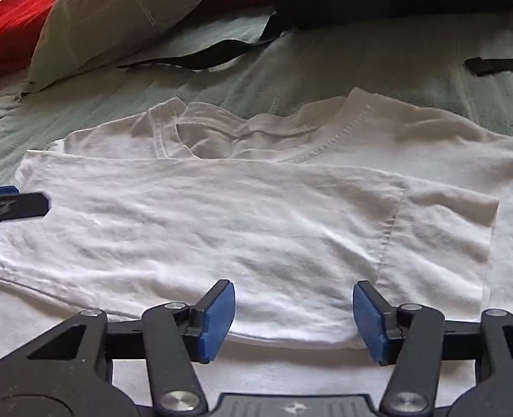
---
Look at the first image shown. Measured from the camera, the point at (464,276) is 15 centimetres away.
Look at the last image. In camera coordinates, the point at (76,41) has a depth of 53 centimetres.
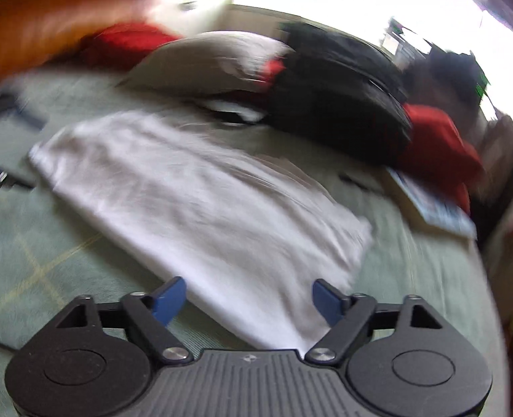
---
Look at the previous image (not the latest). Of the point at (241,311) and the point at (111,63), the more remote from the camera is the point at (111,63).
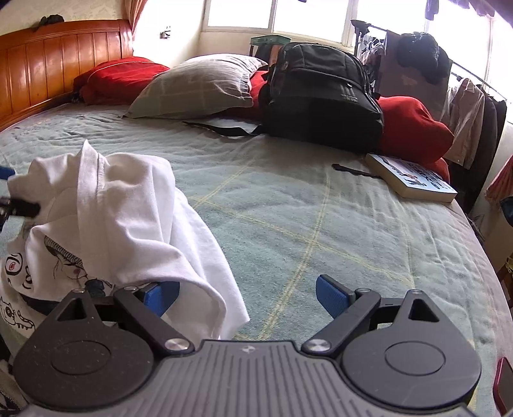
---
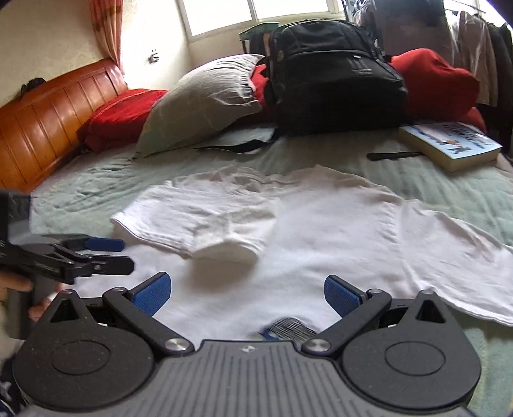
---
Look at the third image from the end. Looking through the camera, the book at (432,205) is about 45 centimetres away.
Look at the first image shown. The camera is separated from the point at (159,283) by 20 centimetres.
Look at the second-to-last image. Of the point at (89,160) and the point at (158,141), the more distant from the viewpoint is the point at (158,141).
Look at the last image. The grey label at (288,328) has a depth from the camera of 20 centimetres.
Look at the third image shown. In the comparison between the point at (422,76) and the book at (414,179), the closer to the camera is the book at (414,179).
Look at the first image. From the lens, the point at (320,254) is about 18 centimetres away.
